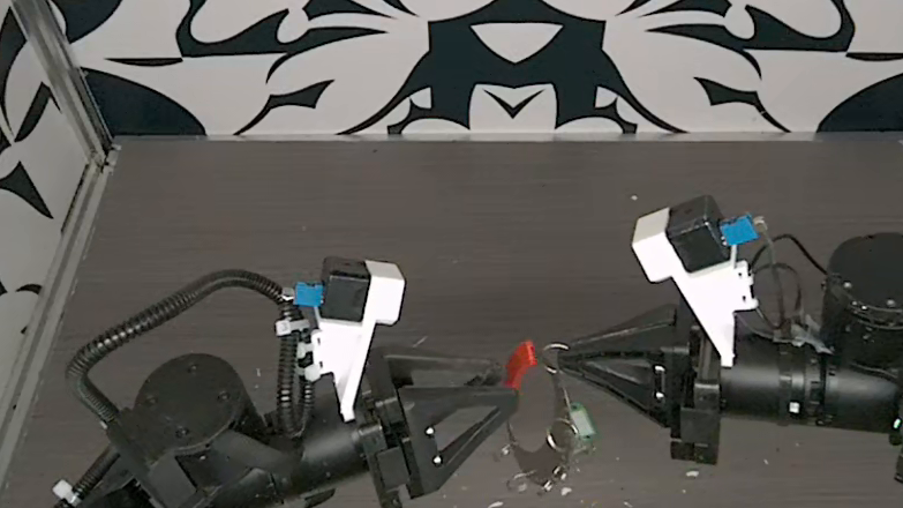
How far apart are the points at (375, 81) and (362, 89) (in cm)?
2.1
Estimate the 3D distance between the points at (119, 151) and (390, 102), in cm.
39.4
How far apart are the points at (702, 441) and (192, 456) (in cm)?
28.1
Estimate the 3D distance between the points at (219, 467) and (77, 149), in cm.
92.2
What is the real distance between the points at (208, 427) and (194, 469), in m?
0.031
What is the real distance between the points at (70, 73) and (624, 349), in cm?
94.2
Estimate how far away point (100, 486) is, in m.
0.520
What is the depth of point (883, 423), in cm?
48.5
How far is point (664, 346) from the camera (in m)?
0.505
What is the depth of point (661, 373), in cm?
52.7
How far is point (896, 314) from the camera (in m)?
0.429
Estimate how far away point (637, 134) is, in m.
1.284
